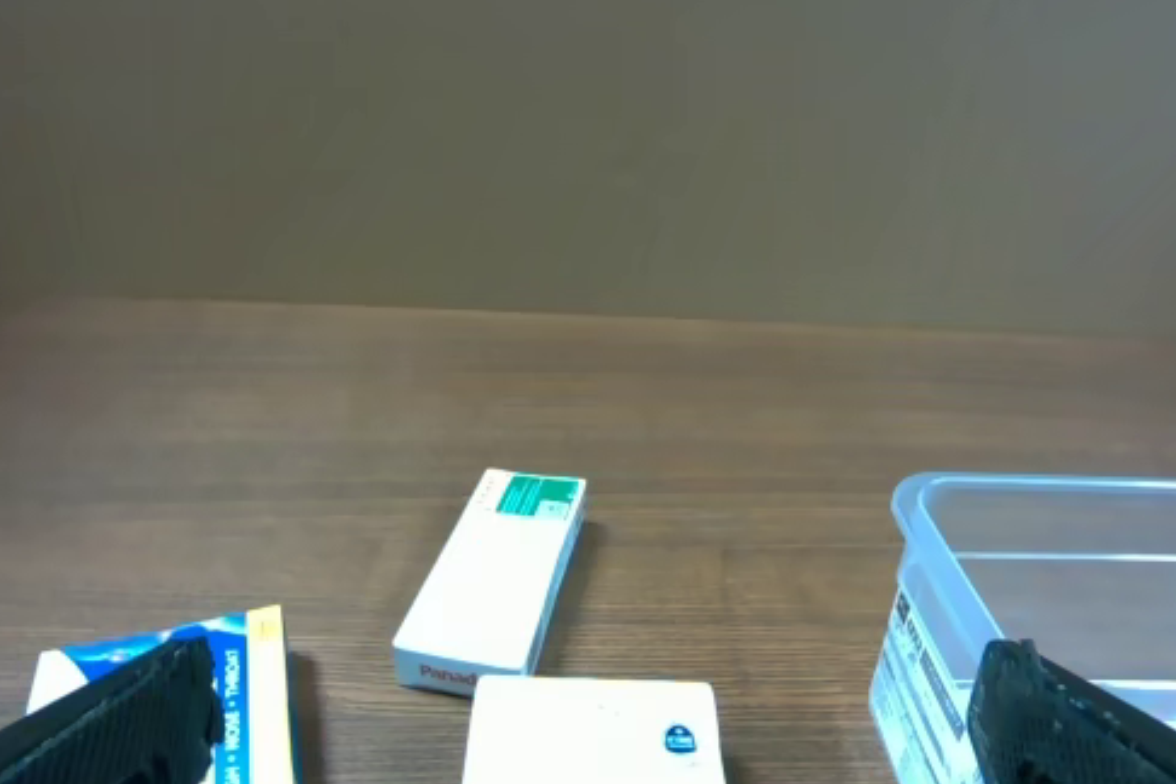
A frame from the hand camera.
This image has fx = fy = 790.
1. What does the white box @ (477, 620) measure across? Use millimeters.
53 mm.
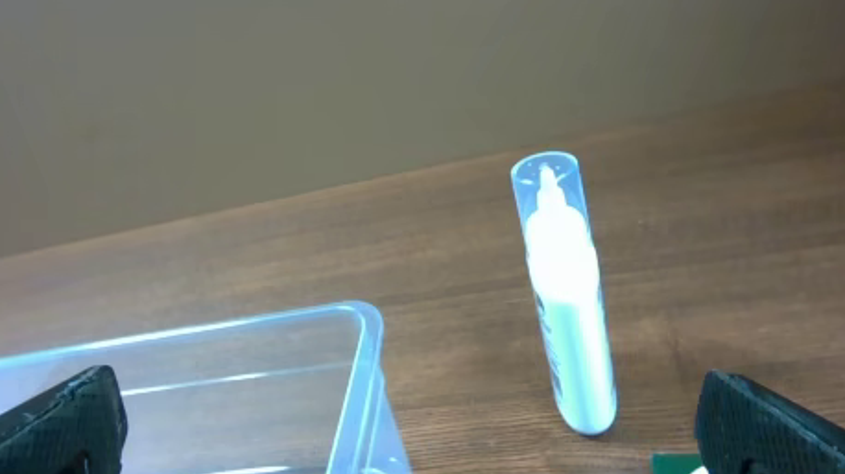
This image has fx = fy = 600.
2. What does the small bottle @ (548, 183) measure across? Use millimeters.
28 mm.
